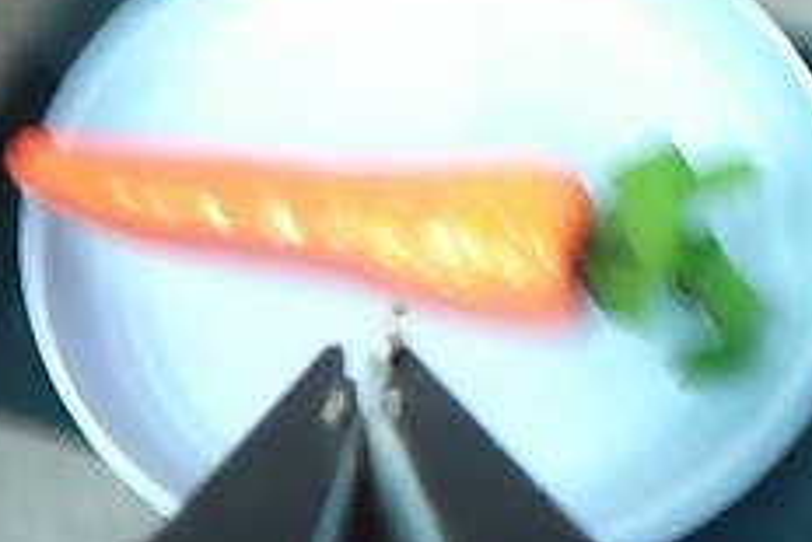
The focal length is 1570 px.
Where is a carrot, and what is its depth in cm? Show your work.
Location: (470, 236)
Edge pixels: (53, 209), (584, 246)
Size in pixels = √((584 - 53)² + (246 - 209)²) = 532 px
Real size ≈ 12.9 cm
Depth = focal length × real size / size in pixels = 1570 × 12.9 / 532 = 38.1 cm
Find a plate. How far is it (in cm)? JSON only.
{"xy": [393, 19], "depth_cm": 44.5}
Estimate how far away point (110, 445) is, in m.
0.351
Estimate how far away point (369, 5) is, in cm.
44.7
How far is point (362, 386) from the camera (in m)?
0.121
